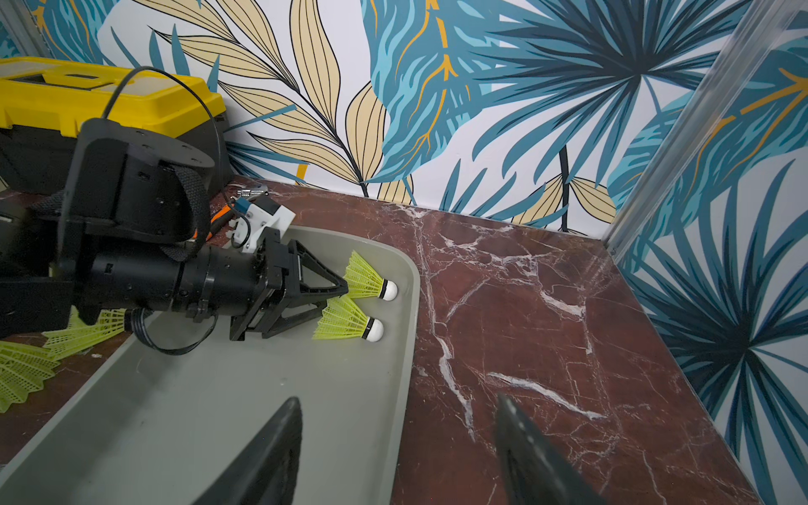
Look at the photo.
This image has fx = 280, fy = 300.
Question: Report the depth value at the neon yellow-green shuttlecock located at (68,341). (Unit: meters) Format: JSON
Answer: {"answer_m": 0.293}

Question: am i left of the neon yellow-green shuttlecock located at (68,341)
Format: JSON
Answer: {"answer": false}

